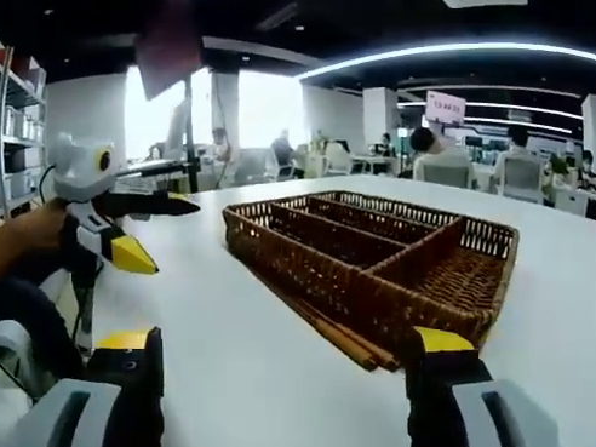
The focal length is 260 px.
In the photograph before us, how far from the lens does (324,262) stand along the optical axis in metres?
0.20

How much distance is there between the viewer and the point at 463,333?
0.12m

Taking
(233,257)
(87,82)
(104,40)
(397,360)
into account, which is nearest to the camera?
(397,360)

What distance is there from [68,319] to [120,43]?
3769mm

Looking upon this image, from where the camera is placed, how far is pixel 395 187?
91.7 cm

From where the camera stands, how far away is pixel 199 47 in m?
0.62

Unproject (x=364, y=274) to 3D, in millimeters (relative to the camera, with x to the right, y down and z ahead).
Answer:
(46, 35, 171)

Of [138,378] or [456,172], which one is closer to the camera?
[138,378]

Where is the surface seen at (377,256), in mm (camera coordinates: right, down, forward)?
(83, 34, 258)

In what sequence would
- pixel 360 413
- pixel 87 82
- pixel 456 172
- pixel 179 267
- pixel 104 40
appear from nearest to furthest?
1. pixel 360 413
2. pixel 179 267
3. pixel 456 172
4. pixel 104 40
5. pixel 87 82

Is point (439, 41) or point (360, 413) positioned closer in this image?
point (360, 413)

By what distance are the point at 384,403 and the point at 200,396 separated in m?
0.11

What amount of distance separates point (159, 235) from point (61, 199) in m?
0.21

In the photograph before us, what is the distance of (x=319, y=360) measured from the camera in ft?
0.52

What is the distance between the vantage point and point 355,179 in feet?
3.56

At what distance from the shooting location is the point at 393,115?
16.290ft

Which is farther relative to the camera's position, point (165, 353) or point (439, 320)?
point (165, 353)

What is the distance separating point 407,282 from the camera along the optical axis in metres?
0.23

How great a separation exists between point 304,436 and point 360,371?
0.199 feet

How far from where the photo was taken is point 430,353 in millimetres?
78

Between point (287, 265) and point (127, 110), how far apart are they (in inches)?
165.08

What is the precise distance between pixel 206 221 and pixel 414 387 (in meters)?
0.47

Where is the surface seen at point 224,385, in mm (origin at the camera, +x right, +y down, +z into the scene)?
(-43, 101, 132)
